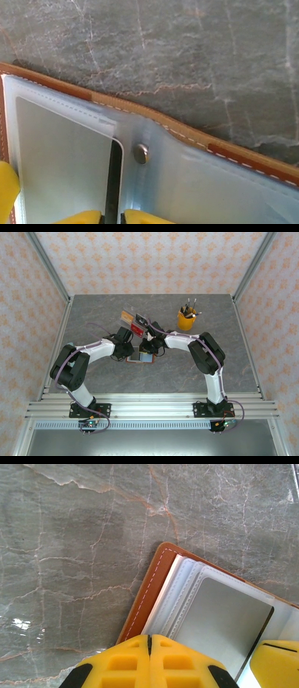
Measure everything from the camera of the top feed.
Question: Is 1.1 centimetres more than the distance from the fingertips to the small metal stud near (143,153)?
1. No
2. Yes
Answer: 1

